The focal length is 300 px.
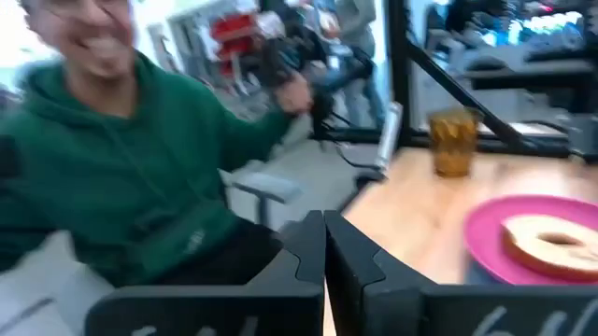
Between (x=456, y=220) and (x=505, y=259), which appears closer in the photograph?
(x=505, y=259)

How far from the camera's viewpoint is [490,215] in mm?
413

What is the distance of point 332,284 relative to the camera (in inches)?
3.36

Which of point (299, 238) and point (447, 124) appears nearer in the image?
point (299, 238)

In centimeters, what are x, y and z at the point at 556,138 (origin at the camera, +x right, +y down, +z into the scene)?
(50.6, -6.2, 58.0)

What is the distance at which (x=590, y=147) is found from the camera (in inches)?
20.63

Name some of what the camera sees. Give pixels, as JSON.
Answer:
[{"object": "green hoodie", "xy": [121, 160]}]

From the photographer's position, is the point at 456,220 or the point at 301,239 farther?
the point at 456,220

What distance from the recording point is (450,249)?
40.1 centimetres

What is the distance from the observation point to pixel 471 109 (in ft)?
1.768

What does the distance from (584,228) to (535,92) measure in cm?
76.1

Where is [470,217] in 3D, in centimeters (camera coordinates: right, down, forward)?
(23.6, 6.3, 40.5)

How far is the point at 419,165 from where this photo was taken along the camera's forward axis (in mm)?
623

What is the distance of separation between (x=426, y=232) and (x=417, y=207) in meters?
0.067

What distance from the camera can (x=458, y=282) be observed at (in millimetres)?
352

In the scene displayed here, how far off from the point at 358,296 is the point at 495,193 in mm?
530

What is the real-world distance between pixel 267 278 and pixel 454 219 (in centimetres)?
46.6

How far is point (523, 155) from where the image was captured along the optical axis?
580mm
